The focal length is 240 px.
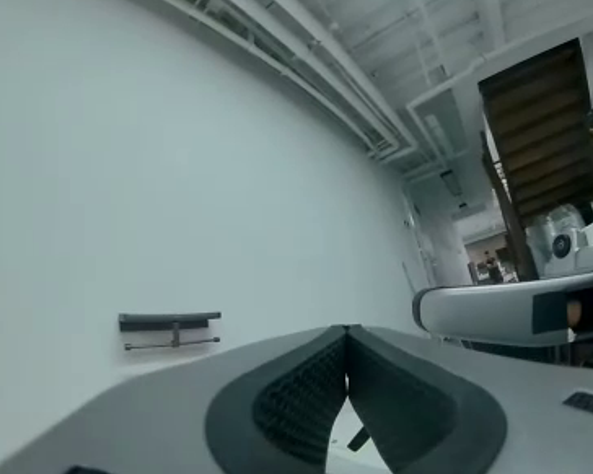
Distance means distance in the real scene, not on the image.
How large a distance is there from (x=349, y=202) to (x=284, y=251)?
86.6cm

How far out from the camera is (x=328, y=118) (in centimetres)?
209.7

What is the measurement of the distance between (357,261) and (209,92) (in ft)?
4.47

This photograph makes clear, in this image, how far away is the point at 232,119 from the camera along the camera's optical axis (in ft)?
3.93

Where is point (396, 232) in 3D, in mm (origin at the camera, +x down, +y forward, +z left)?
(-37, 2393, -1025)

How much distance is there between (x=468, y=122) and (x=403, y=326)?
2413mm

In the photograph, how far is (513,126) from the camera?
1846 mm

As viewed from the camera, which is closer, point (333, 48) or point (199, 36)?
point (199, 36)

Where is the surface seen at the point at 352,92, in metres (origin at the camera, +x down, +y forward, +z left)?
(-1.161, 1.720, -0.420)

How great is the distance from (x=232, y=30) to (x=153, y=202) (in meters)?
1.16

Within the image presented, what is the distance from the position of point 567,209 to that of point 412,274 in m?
1.74

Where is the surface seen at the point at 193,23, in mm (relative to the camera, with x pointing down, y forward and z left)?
(-1243, 1142, 684)

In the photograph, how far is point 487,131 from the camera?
7.286ft

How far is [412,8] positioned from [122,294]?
235.0 centimetres

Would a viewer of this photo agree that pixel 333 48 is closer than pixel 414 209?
Yes

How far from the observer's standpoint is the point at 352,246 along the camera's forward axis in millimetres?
1661

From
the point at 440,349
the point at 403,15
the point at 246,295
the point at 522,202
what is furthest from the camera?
the point at 522,202

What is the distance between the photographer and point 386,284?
185.0 cm

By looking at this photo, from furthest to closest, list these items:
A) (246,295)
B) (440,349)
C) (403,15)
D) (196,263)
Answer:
(403,15) → (246,295) → (196,263) → (440,349)

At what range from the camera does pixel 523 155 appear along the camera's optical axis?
6.599ft

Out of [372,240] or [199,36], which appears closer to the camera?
[199,36]

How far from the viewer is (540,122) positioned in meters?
1.68

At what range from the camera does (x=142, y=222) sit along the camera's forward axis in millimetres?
764
